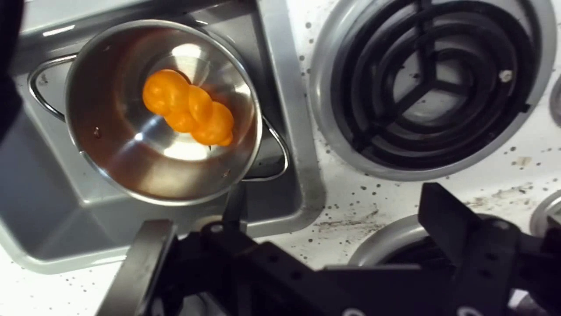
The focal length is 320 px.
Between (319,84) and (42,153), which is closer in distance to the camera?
(319,84)

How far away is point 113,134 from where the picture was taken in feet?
0.738

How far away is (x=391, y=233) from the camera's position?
25.0 cm

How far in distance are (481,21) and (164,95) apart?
19.0cm

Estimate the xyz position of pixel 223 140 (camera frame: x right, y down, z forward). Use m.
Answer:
(-0.040, -0.013, 0.224)

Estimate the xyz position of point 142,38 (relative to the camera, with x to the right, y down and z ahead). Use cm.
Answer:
(-8.5, -7.4, 19.8)

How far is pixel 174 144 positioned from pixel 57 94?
104 millimetres

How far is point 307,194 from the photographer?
8.65 inches

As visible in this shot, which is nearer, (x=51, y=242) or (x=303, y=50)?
(x=303, y=50)

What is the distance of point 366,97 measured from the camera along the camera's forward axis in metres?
0.194

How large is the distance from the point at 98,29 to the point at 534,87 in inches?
10.10

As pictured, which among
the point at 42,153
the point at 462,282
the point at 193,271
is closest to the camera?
the point at 462,282

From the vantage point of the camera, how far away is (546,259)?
110 mm

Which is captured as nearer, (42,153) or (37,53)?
(37,53)

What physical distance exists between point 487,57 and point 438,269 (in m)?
0.160

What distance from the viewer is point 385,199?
0.236m

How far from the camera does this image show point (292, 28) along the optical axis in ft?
0.578

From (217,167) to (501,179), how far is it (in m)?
0.201

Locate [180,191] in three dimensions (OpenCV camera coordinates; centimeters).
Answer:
(-7.2, 2.3, 23.0)

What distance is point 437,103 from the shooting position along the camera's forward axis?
202 millimetres

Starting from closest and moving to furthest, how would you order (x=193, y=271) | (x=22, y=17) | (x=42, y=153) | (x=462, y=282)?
(x=462, y=282) → (x=193, y=271) → (x=22, y=17) → (x=42, y=153)

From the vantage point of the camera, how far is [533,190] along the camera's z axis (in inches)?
9.02

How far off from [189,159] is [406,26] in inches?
6.66
